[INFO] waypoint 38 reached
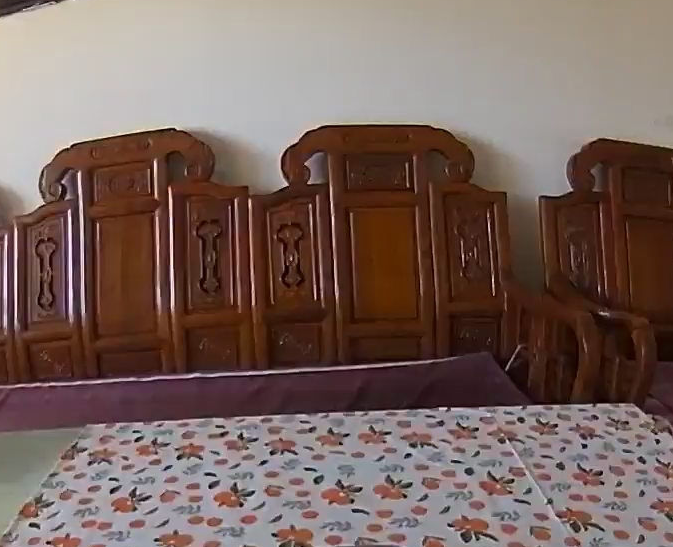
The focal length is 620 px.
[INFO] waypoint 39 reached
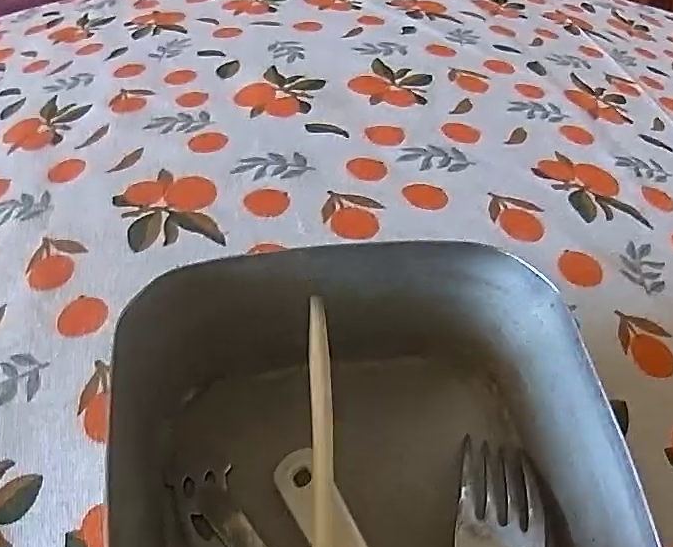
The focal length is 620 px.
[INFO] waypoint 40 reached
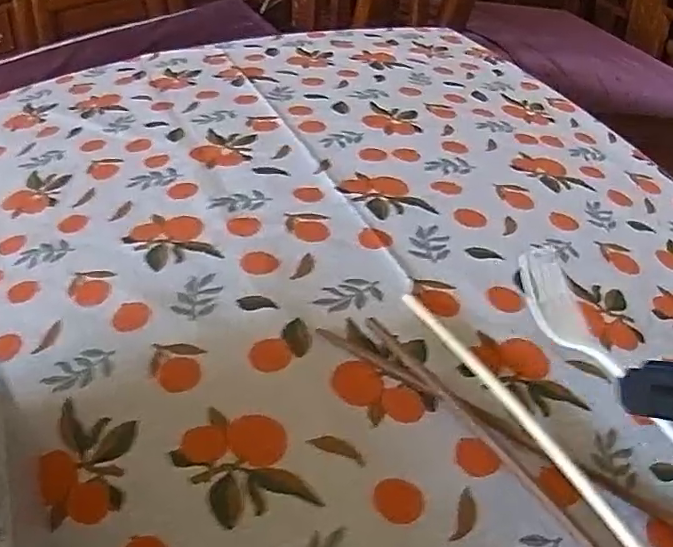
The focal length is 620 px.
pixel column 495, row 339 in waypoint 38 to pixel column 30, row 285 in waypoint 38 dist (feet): 4.4
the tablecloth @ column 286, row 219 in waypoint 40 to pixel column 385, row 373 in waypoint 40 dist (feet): 0.4
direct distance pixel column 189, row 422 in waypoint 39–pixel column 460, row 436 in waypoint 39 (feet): 0.3
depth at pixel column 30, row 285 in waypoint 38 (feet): 5.4
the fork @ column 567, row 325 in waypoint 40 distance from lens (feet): 1.0
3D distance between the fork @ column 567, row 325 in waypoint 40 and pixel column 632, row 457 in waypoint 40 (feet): 0.3
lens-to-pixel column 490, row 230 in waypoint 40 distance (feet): 1.2
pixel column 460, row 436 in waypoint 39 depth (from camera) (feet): 0.6
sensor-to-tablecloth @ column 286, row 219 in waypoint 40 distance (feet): 1.2
